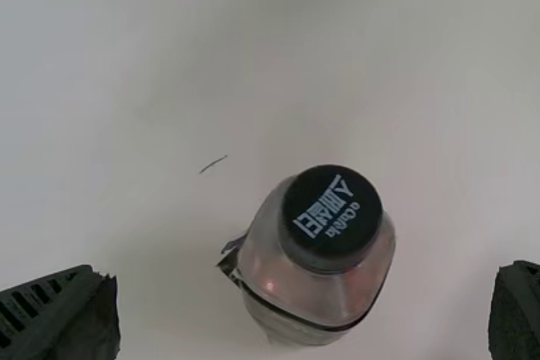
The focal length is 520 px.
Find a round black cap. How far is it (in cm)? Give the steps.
Pixel: (331, 211)
Endpoints: (304, 267), (352, 171)
Span in the image = sqrt((352 - 304)^2 + (267 - 171)^2) = 107 px
Actual span ≈ 4.1 cm
Depth = focal length * actual span / span in the image = 520 * 4.1 / 107 = 19.9 cm
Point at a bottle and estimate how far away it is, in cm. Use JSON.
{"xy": [316, 250], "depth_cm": 18.4}
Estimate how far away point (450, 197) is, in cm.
38.8
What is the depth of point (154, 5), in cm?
40.4
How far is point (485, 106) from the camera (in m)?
0.419
